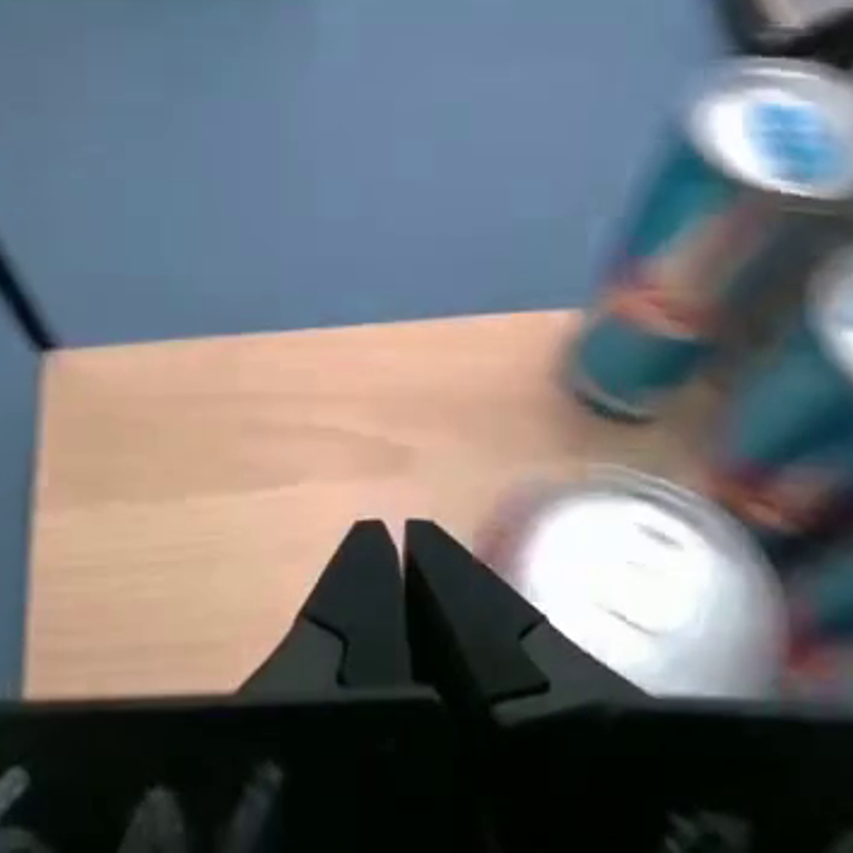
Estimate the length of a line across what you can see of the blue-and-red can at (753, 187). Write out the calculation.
Actual span ≈ 13.5 cm
Edges: (573, 387), (852, 78)
Span in pixels = sqrt((852 - 573)^2 + (387 - 78)^2) = 416 px
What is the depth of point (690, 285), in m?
0.241
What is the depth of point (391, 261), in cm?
41.9
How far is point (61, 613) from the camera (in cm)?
28.1
